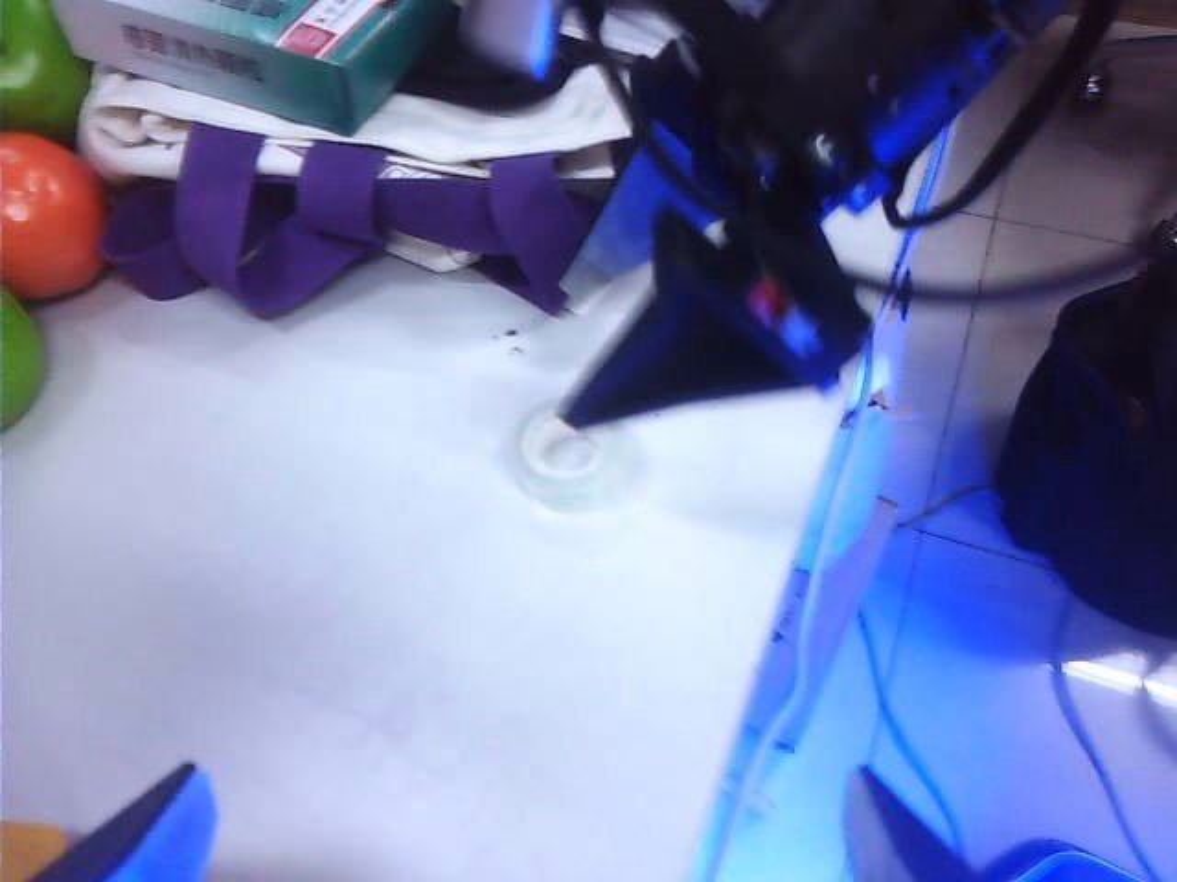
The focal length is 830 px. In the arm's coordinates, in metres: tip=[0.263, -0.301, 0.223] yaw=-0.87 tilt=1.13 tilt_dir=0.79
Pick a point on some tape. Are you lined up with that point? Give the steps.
Tape: at (580, 456)
Spot straight below the gripper: below the picture
Error right in the picture ≈ -0.035 m
Error up in the picture ≈ 0.174 m
Picture right, in the arm's axes = (cos(yaw), sin(yaw)) = (cos(-0.87), sin(-0.87)) = (0.645, -0.764)
Picture up, in the arm's axes = (-sin(yaw), cos(yaw)) = (0.764, 0.645)
Move = error right × picture right + error up × picture up = -0.035 × (0.645, -0.764) + 0.174 × (0.764, 0.645) = (0.110, 0.139) m
Goal = tip + move = (0.263, -0.301) + (0.110, 0.139) = (0.373, -0.162) m
Distance to move = √(0.110² + 0.139²) = 0.177 m
Lined up (within 0.02 m)? 0.177 ≥ 0.02, so no
